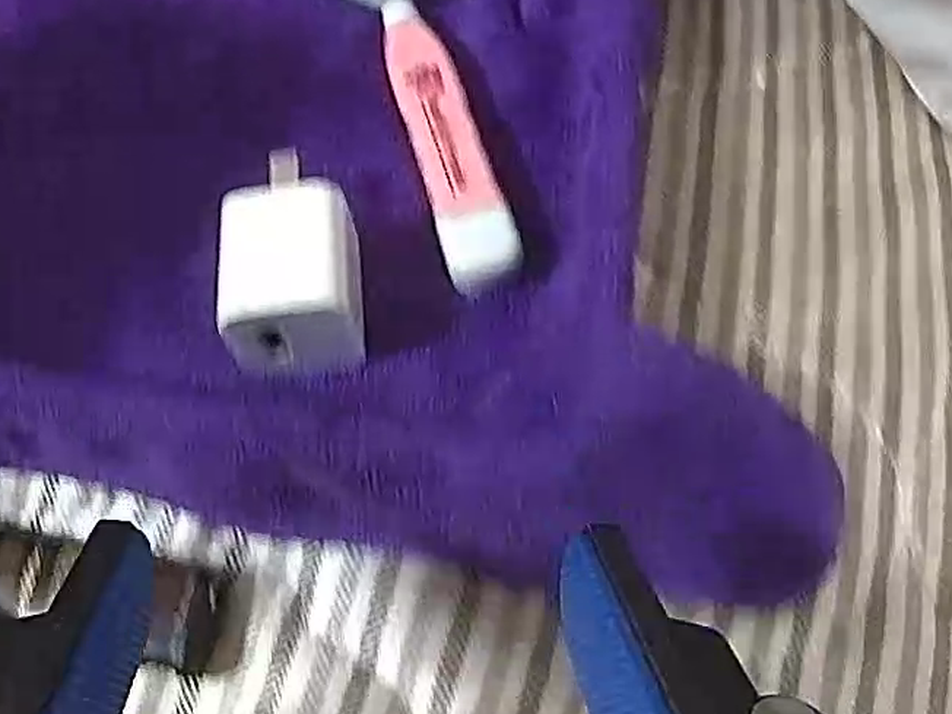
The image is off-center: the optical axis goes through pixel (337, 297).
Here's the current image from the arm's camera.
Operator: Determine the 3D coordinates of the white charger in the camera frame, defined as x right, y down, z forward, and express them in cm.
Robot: (-1.4, -1.4, 17.3)
